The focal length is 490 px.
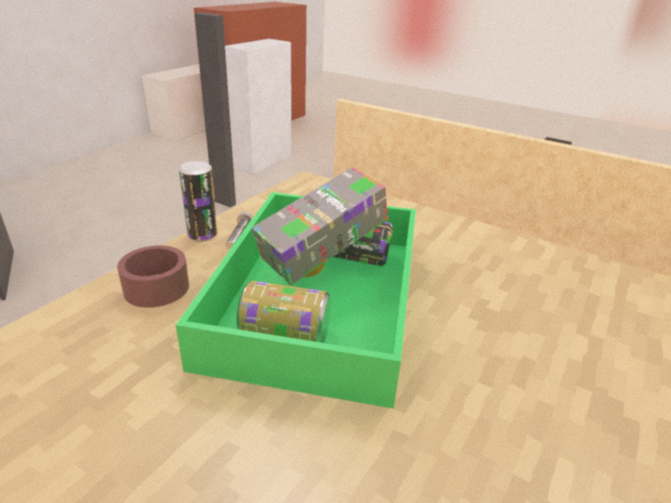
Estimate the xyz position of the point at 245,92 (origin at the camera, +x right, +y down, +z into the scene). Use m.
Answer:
(-0.510, -0.900, 2.763)

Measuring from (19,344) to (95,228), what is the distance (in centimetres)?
190.4

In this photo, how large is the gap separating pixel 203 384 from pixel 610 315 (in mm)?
595

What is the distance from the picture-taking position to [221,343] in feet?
1.85

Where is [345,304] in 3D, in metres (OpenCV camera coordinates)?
(0.014, 0.079, 0.726)

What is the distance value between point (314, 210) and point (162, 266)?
0.870 ft

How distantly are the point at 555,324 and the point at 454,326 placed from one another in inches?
5.97

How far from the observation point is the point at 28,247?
219.1 centimetres

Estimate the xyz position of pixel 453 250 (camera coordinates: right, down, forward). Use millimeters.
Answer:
(213, -2, 881)

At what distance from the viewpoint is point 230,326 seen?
2.208 feet

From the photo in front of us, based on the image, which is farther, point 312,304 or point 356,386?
point 312,304

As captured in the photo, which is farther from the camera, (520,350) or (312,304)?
(520,350)

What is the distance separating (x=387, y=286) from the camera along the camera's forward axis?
0.77m

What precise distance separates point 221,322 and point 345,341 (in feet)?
0.57

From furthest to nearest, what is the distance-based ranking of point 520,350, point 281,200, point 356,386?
1. point 281,200
2. point 520,350
3. point 356,386

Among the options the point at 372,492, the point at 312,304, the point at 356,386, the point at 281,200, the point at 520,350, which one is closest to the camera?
the point at 372,492

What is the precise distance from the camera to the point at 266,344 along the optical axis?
0.55 m

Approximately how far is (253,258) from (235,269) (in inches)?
3.34

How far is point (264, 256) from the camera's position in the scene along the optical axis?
72.1 cm

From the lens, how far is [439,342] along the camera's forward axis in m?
0.67

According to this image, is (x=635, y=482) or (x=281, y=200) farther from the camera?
(x=281, y=200)

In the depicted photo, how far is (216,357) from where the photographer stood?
0.58 m

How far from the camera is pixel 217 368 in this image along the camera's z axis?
58.7 cm
